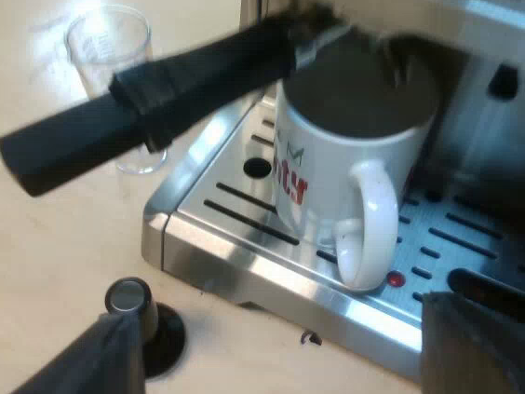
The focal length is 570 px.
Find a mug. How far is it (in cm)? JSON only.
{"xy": [352, 129], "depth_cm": 26.9}
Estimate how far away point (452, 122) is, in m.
0.34
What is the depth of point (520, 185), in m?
0.35
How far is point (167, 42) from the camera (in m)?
0.53
